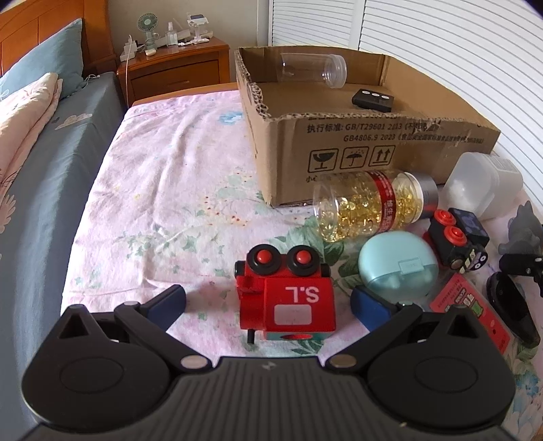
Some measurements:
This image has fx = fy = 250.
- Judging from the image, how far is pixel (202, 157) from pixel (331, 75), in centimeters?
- 21.8 centimeters
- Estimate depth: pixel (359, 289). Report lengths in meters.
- 0.129 meters
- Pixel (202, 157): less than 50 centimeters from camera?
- yes
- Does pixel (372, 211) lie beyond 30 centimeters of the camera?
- no
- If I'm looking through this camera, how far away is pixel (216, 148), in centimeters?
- 24.3 centimeters
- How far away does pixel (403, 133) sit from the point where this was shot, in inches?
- 6.0 inches
